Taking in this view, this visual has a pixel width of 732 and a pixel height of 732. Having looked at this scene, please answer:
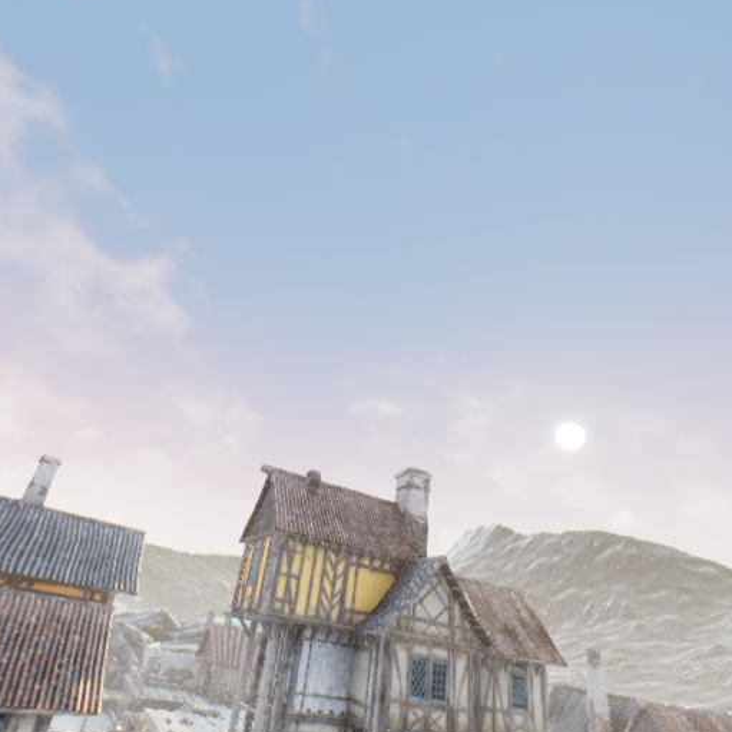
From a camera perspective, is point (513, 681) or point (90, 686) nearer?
point (90, 686)

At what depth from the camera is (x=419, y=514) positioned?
22.4 meters

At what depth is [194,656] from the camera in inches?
1688

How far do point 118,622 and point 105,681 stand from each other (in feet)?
25.4

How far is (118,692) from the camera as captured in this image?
1413 inches

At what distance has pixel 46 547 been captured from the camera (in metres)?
18.8

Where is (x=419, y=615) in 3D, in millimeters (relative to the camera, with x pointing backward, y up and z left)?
(-16908, -9675, -1954)

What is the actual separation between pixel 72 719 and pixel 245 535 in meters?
35.5

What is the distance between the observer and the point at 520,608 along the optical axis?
71.9 ft

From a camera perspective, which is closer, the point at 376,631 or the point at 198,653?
the point at 376,631

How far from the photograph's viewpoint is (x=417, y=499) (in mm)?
22795

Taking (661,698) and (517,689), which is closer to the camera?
(517,689)

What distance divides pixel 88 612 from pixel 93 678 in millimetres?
2473

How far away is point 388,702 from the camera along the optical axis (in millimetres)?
14973

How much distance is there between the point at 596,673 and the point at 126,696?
35.4 metres

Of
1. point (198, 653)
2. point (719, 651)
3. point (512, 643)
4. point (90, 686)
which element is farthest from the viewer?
point (719, 651)

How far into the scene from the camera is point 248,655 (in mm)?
17859

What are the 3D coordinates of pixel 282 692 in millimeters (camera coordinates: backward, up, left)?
(-15614, -12082, 3064)

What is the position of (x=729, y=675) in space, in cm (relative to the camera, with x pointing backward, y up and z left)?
(-6495, -4414, -5057)

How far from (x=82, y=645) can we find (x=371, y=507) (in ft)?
41.6

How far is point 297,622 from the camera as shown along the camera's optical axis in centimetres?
1660

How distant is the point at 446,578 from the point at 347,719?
6.39m

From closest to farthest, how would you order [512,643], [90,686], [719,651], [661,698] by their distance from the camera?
[90,686] → [512,643] → [661,698] → [719,651]
